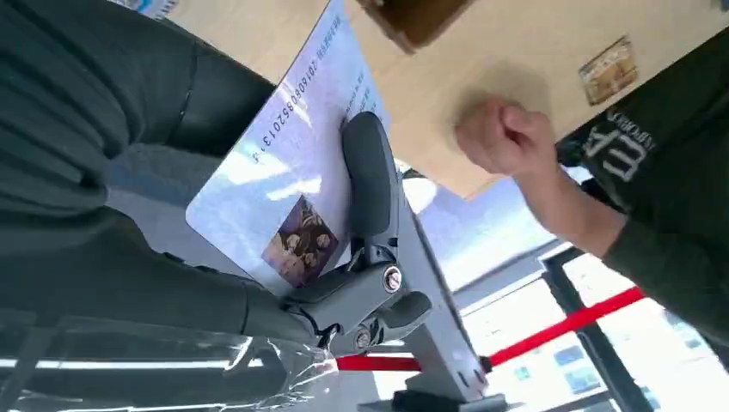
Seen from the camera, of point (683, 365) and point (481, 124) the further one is point (683, 365).
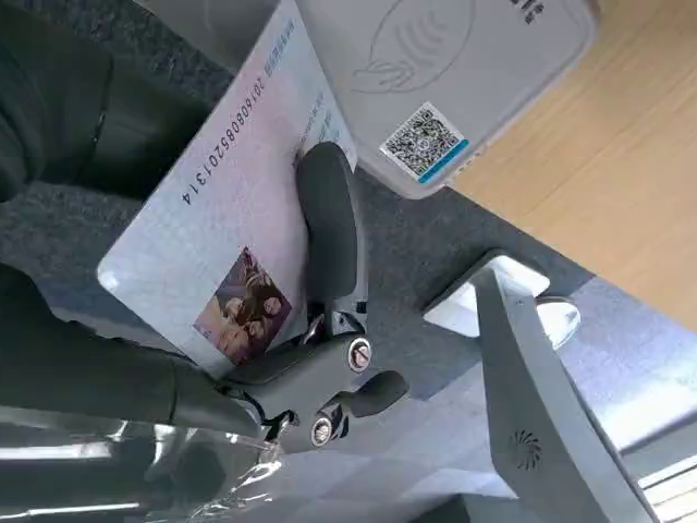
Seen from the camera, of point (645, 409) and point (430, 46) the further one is point (645, 409).
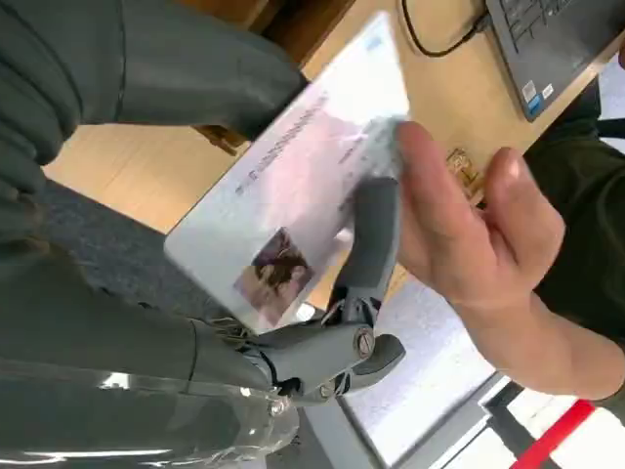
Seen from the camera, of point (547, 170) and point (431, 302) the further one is point (431, 302).
